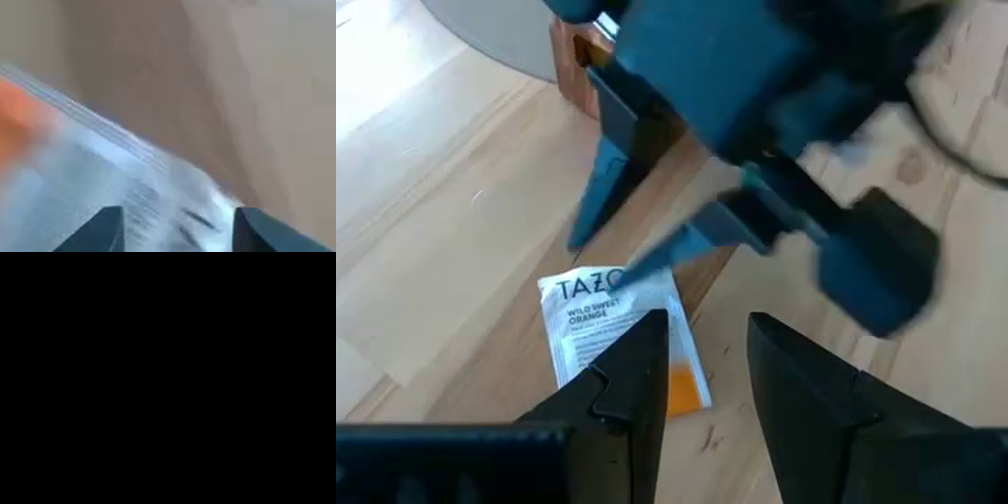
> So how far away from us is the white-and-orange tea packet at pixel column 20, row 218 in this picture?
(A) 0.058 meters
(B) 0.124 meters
B
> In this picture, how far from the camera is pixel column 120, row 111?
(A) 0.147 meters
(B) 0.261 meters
A
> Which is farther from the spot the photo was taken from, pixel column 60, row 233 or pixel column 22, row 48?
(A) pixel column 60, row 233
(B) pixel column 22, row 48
B
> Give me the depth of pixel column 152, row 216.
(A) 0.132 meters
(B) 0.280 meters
A
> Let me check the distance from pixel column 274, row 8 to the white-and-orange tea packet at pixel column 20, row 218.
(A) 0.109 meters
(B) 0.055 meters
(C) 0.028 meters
A
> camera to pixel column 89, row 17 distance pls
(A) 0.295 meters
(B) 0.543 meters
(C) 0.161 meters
C
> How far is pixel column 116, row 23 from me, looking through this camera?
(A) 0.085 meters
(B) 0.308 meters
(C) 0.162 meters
C
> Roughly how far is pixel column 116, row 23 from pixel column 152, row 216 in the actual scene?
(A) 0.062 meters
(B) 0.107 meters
A
